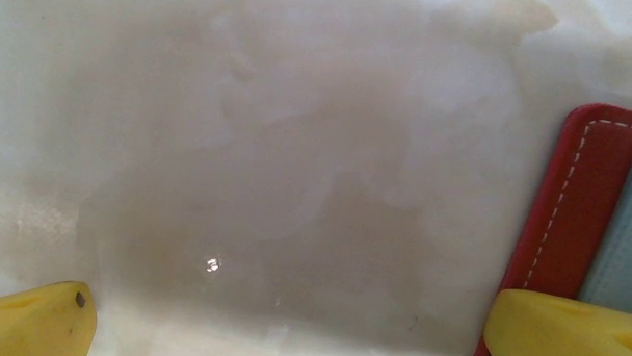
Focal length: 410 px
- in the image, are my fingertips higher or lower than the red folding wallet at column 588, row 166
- lower
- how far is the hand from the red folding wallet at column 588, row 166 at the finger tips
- 6.9 cm
